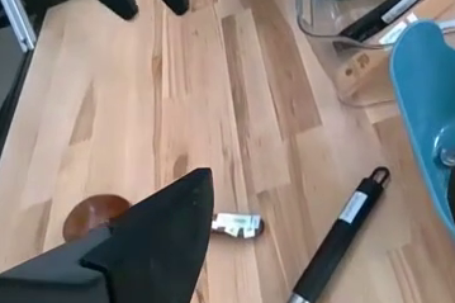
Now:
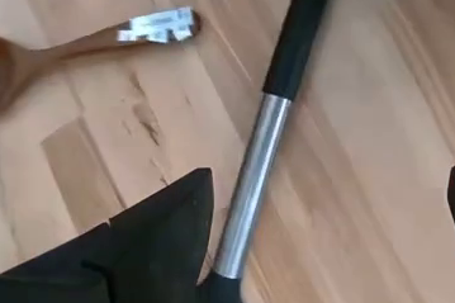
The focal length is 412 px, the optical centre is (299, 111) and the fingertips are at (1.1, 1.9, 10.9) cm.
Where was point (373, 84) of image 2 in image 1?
out of view
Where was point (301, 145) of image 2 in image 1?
out of view
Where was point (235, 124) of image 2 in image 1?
out of view
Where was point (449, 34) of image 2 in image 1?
[438, 286]
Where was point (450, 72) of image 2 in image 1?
out of view
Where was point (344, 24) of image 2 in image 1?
[362, 259]
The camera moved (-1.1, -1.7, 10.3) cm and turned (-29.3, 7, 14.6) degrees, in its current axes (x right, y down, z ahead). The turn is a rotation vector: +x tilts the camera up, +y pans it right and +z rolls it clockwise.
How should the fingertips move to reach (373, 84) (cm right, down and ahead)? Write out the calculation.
Same point in image 1: out of view, so can't triangulate
Estimated depth: about 22.9 cm
Right of the camera = (x - centre x) * depth / focal length = (373 - 299) * 22.9 / 412 = 4.1 cm
Down from the camera = (y - centre y) * depth / focal length = (84 - 111) * 22.9 / 412 = -1.5 cm
Offset = (right, down, depth) - fingertips = (4.1, -1.5, 22.9) - (1.1, 1.9, 10.9) = (3.0, -3.4, 12.0) cm
Between the fingers? no
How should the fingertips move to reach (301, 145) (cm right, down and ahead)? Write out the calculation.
Same point in image 1: out of view, so can't triangulate
Estimated depth: about 23.6 cm
Right of the camera = (x - centre x) * depth / focal length = (301 - 299) * 23.6 / 412 = 0.1 cm
Down from the camera = (y - centre y) * depth / focal length = (145 - 111) * 23.6 / 412 = 1.9 cm
Offset = (right, down, depth) - fingertips = (0.1, 1.9, 23.6) - (1.1, 1.9, 10.9) = (-1.0, 0.0, 12.7) cm
Between the fingers? no
